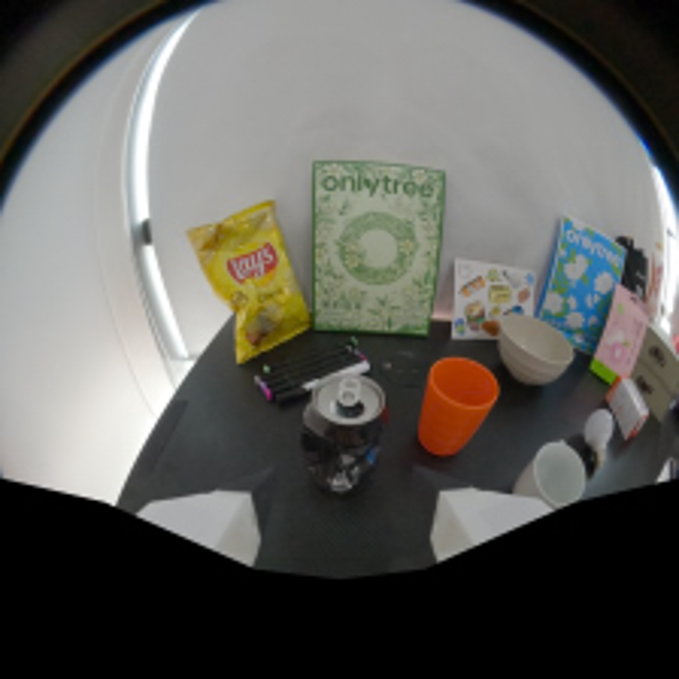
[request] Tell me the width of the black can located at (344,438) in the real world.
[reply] That'd be about 2.3 inches.
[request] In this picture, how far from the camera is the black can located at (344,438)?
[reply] 6.9 inches from the camera.
